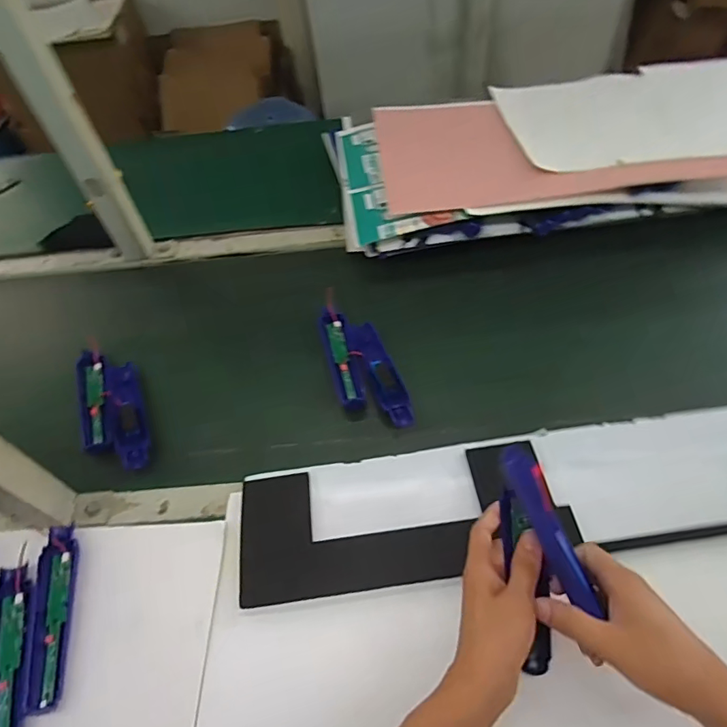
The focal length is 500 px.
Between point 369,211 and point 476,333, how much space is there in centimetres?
33.7

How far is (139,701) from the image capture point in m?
0.447

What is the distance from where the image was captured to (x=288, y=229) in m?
0.880

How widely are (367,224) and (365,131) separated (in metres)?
0.304

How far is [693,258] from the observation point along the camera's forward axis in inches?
34.71

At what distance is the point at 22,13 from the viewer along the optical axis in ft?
1.899

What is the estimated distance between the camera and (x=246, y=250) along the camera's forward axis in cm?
85.7

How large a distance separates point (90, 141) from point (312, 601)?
0.671 meters

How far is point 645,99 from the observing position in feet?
2.944

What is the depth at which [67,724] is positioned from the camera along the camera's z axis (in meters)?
0.442

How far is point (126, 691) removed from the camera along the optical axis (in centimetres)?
45.3

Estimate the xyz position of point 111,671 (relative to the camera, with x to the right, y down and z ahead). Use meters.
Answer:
(-0.233, 0.285, 0.464)

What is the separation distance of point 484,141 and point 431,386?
18.41 inches

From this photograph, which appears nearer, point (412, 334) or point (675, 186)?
point (675, 186)

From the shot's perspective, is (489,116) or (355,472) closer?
(355,472)

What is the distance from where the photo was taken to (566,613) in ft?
1.248

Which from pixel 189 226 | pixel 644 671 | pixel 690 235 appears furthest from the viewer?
pixel 189 226

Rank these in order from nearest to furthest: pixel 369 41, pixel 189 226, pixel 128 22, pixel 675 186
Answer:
pixel 675 186 → pixel 189 226 → pixel 369 41 → pixel 128 22

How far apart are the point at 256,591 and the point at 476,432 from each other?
61.4 cm

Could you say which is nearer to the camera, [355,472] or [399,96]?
[355,472]

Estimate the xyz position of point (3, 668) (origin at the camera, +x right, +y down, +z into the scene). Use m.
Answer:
(-0.336, 0.285, 0.469)

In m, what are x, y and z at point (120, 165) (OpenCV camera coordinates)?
(-0.487, -0.396, 1.004)

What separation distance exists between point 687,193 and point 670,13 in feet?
6.159
